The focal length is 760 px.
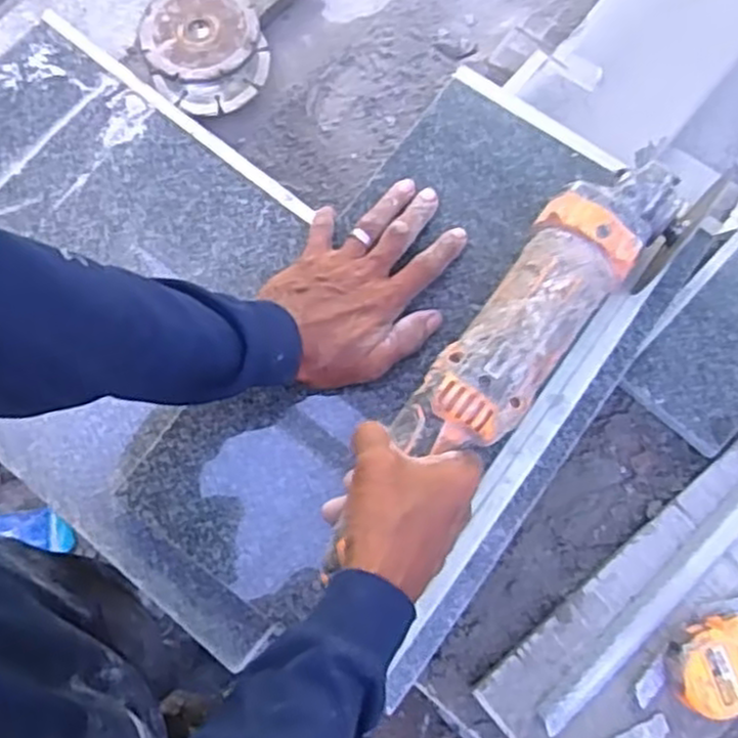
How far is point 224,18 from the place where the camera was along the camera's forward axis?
0.685 m

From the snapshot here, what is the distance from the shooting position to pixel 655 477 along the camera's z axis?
1.902 feet

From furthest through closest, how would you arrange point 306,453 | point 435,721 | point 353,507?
point 435,721, point 306,453, point 353,507

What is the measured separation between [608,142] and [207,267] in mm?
338

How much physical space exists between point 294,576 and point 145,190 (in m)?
0.335

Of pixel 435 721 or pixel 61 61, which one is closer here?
pixel 61 61

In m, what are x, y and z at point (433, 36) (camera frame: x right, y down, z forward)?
(0.059, -0.303, 0.693)

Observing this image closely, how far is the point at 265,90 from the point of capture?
69.1 cm

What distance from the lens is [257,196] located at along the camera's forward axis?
624 mm

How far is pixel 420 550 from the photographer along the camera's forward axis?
0.433 m

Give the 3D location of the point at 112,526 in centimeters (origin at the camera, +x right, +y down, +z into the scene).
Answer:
(-18.8, 11.5, 56.2)

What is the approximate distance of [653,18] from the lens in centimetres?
64.9

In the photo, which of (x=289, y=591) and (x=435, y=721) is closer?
(x=289, y=591)

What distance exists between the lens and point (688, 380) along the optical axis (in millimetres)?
580

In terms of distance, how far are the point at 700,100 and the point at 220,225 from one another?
16.32 inches

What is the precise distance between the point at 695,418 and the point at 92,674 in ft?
1.512

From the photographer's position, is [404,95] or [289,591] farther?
[404,95]

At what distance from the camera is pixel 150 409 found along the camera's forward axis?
1.915 ft

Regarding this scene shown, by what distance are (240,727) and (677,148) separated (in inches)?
21.28

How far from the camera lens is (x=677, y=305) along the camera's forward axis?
597 mm

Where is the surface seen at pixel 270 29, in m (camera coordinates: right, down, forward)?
(-0.091, -0.316, 0.710)

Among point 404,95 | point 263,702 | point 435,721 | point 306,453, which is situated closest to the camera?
point 263,702

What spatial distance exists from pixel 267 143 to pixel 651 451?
41.4 cm
